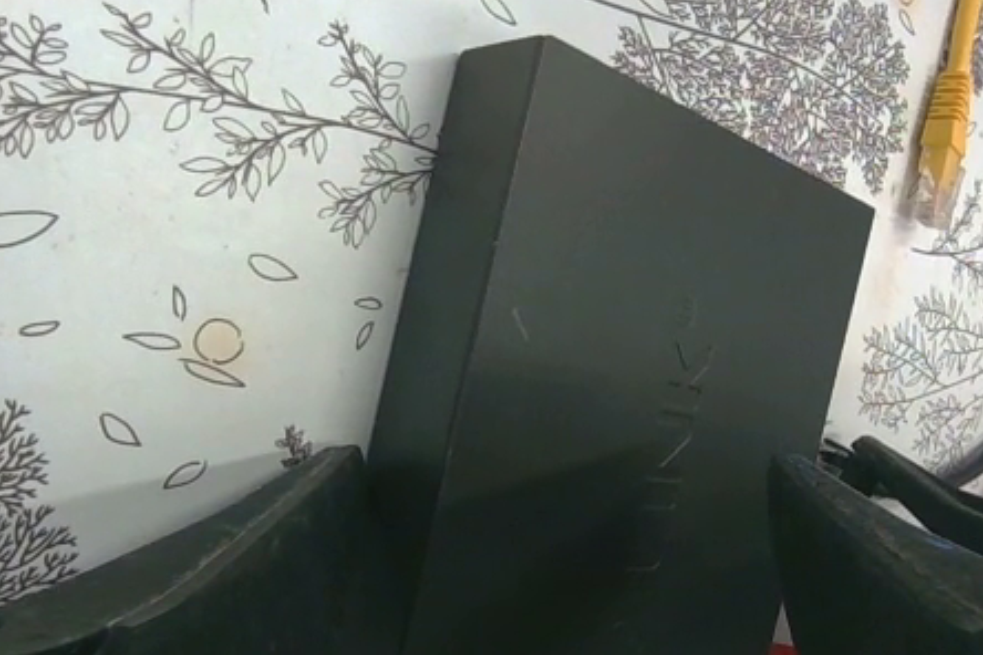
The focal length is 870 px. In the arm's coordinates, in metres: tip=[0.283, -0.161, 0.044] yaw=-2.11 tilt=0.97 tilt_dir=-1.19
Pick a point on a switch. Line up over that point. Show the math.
Switch: at (590, 470)
Where the gripper would land: (559, 470)
Error right in the picture ≈ 0.007 m
Error up in the picture ≈ -0.002 m
Picture right, in the arm's axes = (cos(yaw), sin(yaw)) = (cos(-2.11), sin(-2.11)) = (-0.513, -0.858)
Picture up, in the arm's axes = (-sin(yaw), cos(yaw)) = (0.858, -0.513)
Move = error right * picture right + error up * picture up = 0.007 * (-0.513, -0.858) + (-0.002) * (0.858, -0.513) = (-0.005, -0.005) m
Target = tip + move = (0.283, -0.161) + (-0.005, -0.005) = (0.278, -0.166) m
Length of the move = sqrt((-0.005)^2 + (-0.005)^2) = 0.007 m
Lined up before moving (within 0.02 m)? 0.007 < 0.02, so yes
